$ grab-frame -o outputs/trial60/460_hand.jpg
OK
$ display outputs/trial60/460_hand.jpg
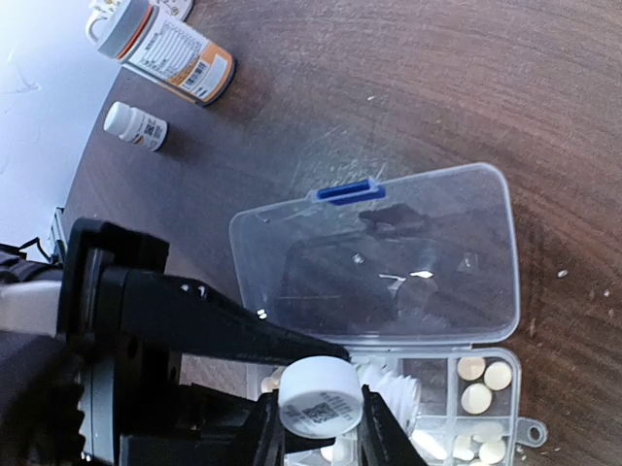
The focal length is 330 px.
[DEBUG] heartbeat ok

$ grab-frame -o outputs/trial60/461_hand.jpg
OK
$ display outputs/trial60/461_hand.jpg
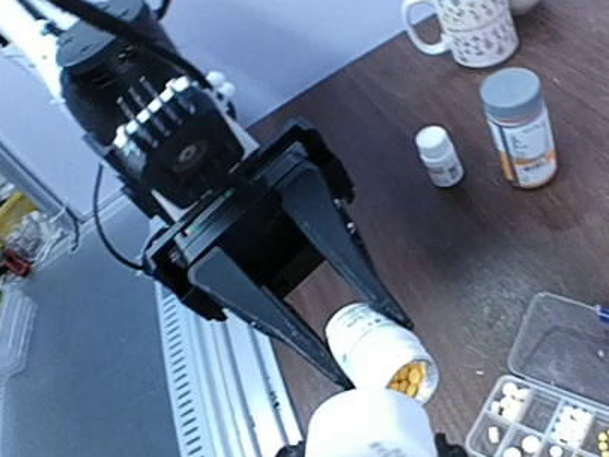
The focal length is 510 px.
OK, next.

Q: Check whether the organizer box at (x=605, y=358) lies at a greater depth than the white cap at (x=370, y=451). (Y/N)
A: Y.
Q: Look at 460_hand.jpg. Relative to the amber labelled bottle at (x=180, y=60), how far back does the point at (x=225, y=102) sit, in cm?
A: 3.8 centimeters.
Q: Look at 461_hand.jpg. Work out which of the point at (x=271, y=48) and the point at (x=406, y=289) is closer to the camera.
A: The point at (x=406, y=289).
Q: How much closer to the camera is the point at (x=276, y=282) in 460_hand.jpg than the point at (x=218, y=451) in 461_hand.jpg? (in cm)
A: 26.0 centimeters.
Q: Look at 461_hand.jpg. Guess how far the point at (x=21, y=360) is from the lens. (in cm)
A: 67.6 centimeters.
